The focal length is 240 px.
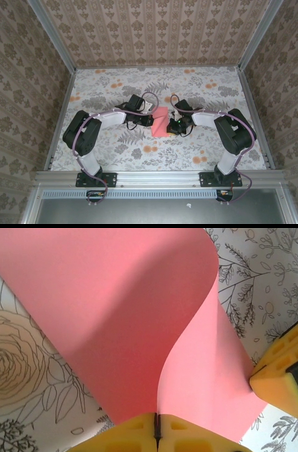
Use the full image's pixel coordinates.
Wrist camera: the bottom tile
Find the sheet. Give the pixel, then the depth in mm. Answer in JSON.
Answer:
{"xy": [107, 295], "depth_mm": 119}

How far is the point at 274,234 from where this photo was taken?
18.1 cm

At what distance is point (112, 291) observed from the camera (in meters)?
0.120

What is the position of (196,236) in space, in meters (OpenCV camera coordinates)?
(0.029, -0.063, 0.145)

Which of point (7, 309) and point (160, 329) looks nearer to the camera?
point (7, 309)

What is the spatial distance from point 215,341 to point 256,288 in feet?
0.179

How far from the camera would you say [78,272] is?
4.46 inches

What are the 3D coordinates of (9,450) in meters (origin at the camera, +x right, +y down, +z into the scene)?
(-0.058, 0.046, 0.100)

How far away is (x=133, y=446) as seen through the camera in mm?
70

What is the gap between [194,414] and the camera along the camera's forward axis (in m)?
0.140

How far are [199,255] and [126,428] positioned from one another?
11.1 centimetres

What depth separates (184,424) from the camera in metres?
0.080

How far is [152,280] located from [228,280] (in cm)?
5.7

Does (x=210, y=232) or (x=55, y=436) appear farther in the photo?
(x=210, y=232)

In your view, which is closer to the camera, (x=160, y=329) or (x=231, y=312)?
(x=160, y=329)

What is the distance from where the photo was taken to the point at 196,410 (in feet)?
0.463

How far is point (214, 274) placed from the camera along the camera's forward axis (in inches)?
5.84

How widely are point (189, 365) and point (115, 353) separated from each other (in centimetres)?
4.5
